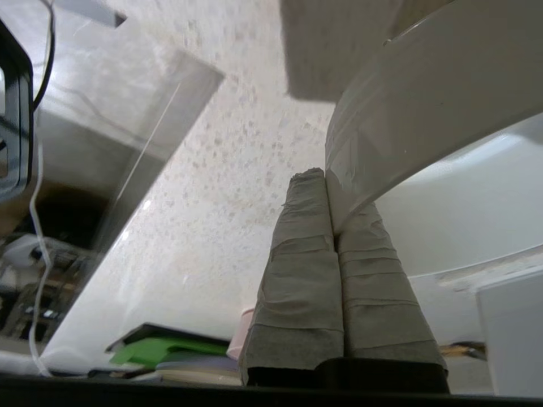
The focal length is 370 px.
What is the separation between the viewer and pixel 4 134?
25.9 centimetres

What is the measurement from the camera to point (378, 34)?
14.6cm

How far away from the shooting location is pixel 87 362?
1002 millimetres

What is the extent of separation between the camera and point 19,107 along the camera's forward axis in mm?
247

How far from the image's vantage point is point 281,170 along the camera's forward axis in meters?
0.220
